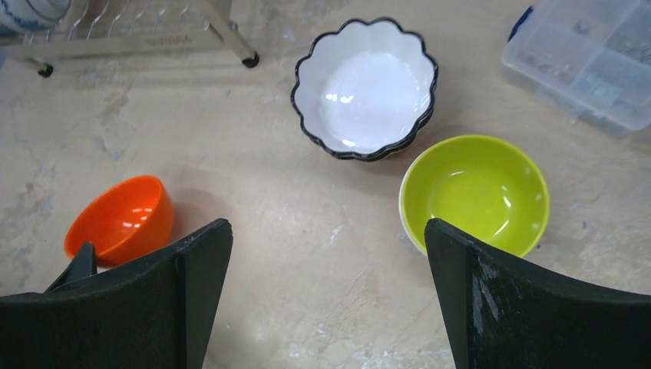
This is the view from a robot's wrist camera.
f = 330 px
- Tell me the distance from the camera to the yellow-green bowl at pixel (474, 192). (Unit: centimeters) Roughly is fine.
= 32
- Tell me the distance from the camera to pixel (88, 238). (Unit: centimeters) Roughly is fine.
= 37
- Tell me the distance from the camera to the white scalloped bowl at pixel (365, 84). (Unit: centimeters) Roughly is fine.
= 36
- Tell me the distance from the camera to pixel (399, 243). (Unit: centimeters) Roughly is fine.
= 35
- Tell me the distance from the camera to pixel (24, 154). (Unit: centimeters) Roughly is fine.
= 52
- Tell me the distance from the camera to pixel (482, 19). (Unit: centimeters) Roughly is fine.
= 37
- What's the camera depth reading for pixel (63, 110) in centimeters? Roughly is fine.
= 52
